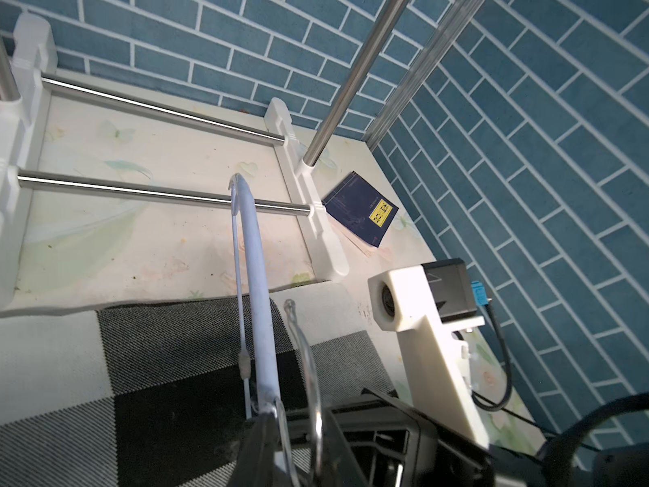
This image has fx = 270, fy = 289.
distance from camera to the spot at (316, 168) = 57.8 cm
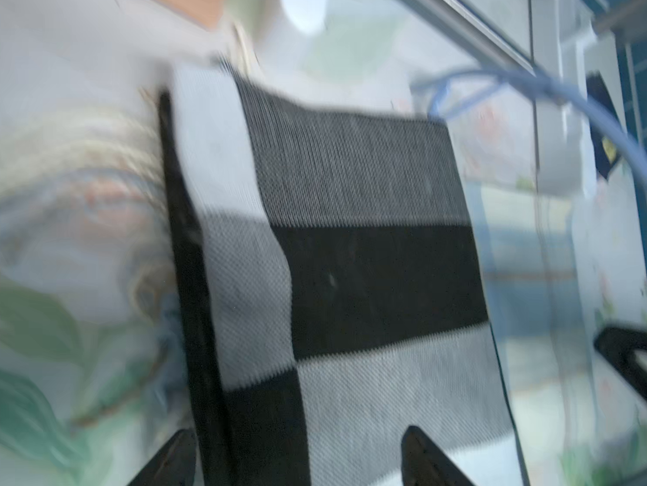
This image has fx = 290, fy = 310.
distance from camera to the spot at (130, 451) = 13.0 cm
